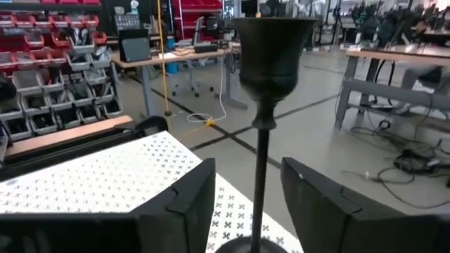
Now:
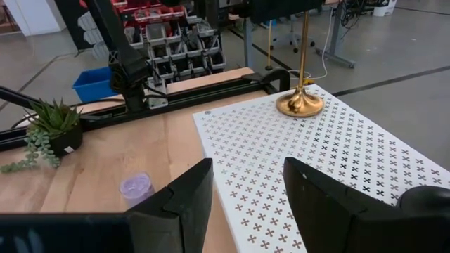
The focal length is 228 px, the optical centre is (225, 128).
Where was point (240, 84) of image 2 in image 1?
[111, 135]
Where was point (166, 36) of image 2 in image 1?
[44, 84]
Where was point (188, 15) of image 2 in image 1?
[72, 61]
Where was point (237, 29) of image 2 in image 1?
[138, 76]
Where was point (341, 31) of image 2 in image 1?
[232, 77]
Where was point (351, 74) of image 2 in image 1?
[245, 113]
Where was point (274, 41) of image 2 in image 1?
[176, 87]
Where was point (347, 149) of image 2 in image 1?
hidden
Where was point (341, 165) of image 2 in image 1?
hidden
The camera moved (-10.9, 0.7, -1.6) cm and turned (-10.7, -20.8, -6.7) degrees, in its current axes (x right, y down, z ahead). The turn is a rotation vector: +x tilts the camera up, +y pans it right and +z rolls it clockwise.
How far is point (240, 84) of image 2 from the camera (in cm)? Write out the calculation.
In image 1: (111, 135)
Lens distortion: small
Corrected for the turn = (111, 135) rotated by (10.7, 20.8, 6.7) degrees = (203, 86)
Disparity in x = 203 − 240 = -37 px
Pixels from centre = 203 − 225 = -22 px
Depth = (focal length × move right − pixels from centre × move ahead) / disparity = (228 × (-10.9) − (-22) × (-1.6)) / (-37) = (-2485.2 − 35.2) / (-37) = -2520.4 / (-37) = 68.1 cm
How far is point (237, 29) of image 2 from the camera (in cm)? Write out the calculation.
In image 1: (138, 76)
Lens distortion: small
Corrected for the turn = (138, 76) rotated by (10.7, 20.8, 6.7) degrees = (231, 28)
Disparity in x = 231 − 237 = -6 px, too small to triangulate
Depth by eye ≈ 403.2 cm
